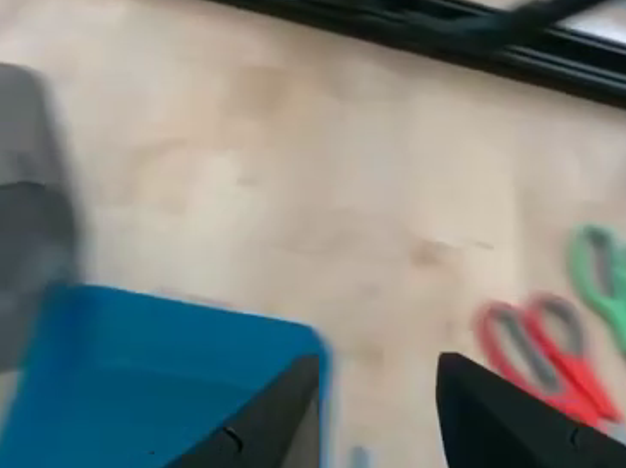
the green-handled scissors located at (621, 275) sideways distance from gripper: Right: 7.8 in.
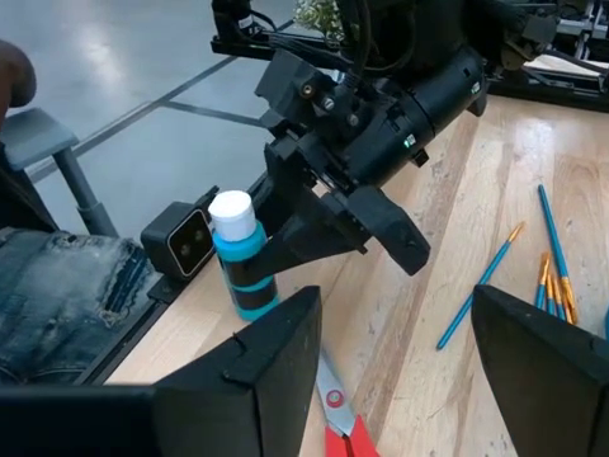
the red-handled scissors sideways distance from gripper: Left: 0.7 in.
